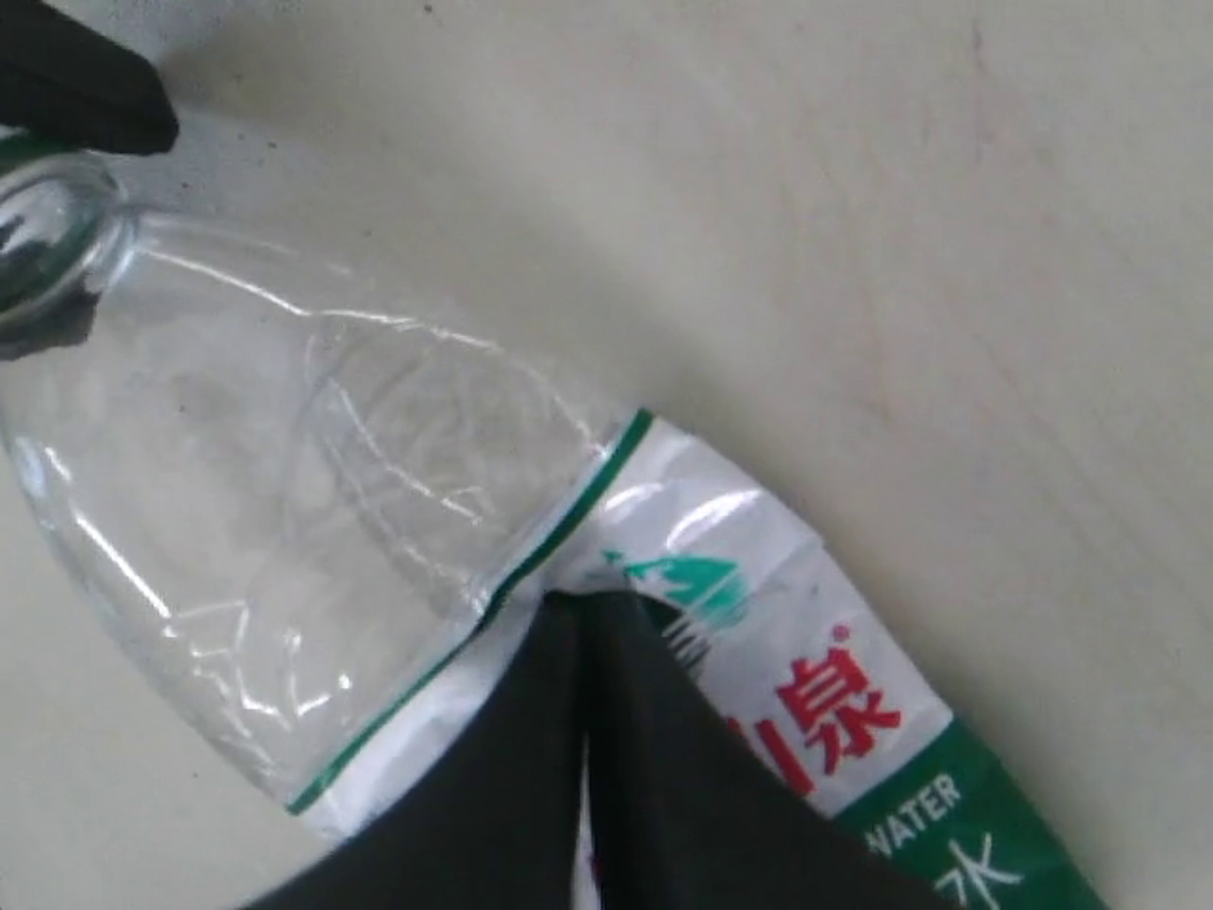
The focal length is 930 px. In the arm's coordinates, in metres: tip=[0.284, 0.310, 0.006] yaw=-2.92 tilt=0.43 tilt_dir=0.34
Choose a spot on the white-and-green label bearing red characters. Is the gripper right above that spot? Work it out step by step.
White-and-green label bearing red characters: pixel (844, 704)
Going straight down, the gripper lands at: (609, 646)
Gap right in the picture ≈ 0.030 m
Gap up in the picture ≈ 0.008 m (as if seen from straight overhead; perspective puts the point's pixel below the landing spot)
Picture right, in the arm's axes = (cos(yaw), sin(yaw)) = (cos(-2.92), sin(-2.92)) = (-0.976, -0.220)
Picture up, in the arm's axes = (-sin(yaw), cos(yaw)) = (0.220, -0.976)
Move = gap right × picture right + gap up × picture up = 0.030 × (-0.976, -0.220) + 0.008 × (0.220, -0.976) = (-0.028, -0.014) m
Target = tip + move = (0.284, 0.310) + (-0.028, -0.014) = (0.256, 0.296) m
Length of the move = √((-0.028)² + (-0.014)²) = 0.031 m
Lined up (within 0.02 m)? 0.031 ≥ 0.02, so no
